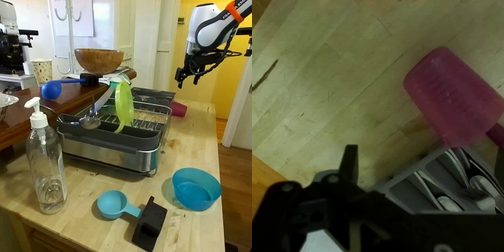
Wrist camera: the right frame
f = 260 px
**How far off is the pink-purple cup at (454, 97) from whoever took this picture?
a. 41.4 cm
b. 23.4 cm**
b

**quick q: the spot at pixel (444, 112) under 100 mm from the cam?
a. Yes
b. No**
b

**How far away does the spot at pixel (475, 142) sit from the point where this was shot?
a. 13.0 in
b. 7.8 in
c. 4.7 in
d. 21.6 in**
a

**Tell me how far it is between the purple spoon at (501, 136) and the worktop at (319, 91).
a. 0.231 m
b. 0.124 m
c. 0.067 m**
a

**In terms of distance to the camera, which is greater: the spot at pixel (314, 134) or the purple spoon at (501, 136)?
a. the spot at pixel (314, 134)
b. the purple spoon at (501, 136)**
a

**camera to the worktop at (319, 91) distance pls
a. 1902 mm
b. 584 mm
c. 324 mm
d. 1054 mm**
c

